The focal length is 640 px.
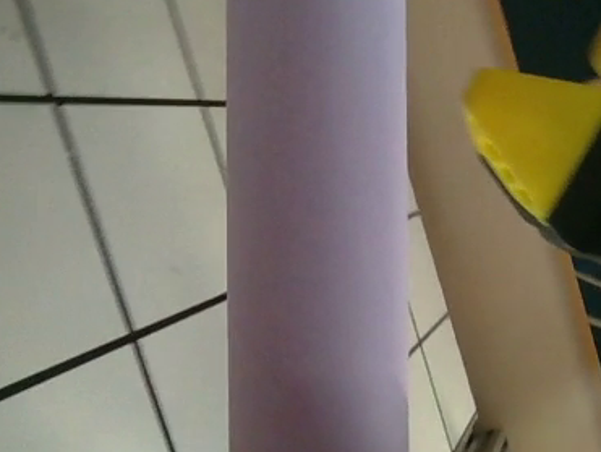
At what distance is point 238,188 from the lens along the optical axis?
0.070 meters

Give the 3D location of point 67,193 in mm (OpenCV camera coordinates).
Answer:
(-91, -12, 253)

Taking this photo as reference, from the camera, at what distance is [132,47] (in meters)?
0.311

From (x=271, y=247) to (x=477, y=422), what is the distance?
665mm

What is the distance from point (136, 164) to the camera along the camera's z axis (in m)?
0.291

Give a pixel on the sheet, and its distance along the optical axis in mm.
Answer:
(316, 242), 66 mm

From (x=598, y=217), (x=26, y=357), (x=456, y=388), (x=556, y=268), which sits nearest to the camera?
(x=26, y=357)

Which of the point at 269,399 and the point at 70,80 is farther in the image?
the point at 70,80

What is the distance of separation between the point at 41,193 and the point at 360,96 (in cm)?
20.1

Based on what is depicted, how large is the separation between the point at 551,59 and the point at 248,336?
1.975 ft

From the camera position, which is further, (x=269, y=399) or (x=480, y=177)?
(x=480, y=177)

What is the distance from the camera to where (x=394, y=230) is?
7.1cm

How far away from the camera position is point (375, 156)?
7.0 cm

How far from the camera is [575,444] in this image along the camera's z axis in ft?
2.062

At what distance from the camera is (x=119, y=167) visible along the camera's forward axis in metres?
0.282

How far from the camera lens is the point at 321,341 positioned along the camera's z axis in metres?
0.065

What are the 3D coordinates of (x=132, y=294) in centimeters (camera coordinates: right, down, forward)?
(-7.0, 2.9, 26.8)
